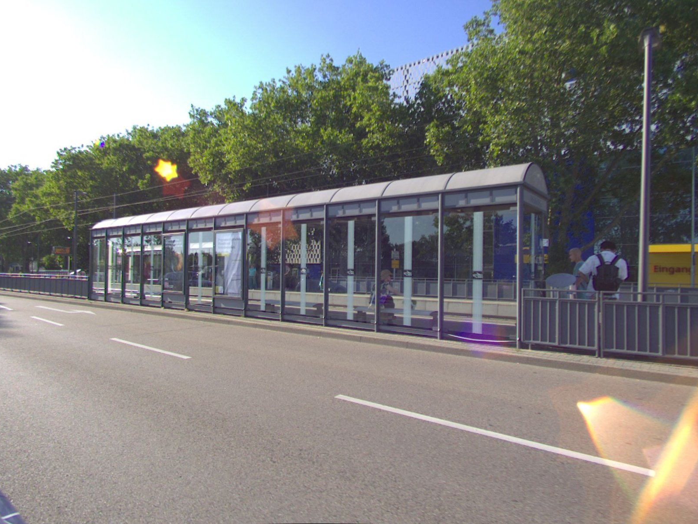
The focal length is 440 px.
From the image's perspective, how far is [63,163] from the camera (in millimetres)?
50727

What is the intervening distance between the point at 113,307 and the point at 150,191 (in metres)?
32.9

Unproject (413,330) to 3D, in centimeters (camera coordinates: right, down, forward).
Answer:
(123, 129, 850)

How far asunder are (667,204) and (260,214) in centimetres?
3191

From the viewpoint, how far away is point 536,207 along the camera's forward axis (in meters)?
8.92

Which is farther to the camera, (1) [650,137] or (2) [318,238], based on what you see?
(2) [318,238]

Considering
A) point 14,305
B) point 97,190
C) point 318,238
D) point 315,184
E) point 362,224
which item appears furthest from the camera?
point 97,190

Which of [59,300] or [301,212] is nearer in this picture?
[301,212]

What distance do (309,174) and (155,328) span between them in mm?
28097

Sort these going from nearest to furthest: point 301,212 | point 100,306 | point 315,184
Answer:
point 301,212 → point 100,306 → point 315,184

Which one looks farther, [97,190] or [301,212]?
[97,190]

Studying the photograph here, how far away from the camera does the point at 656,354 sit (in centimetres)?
624

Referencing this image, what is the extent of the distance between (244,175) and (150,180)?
14.5 metres

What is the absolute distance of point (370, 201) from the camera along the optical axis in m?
9.10

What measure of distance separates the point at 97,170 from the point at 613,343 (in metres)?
57.5

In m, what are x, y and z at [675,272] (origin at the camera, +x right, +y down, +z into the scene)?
(33.19, 1.00, 46.81)

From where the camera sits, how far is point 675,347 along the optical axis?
613 centimetres

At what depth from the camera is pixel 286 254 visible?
10.8 metres

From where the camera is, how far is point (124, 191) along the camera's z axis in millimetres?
50756

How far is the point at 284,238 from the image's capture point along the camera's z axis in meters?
10.5

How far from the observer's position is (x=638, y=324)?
20.9 ft

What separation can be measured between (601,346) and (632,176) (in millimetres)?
23337

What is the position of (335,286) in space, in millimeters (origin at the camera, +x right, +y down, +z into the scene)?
(-816, 1410, 25635)
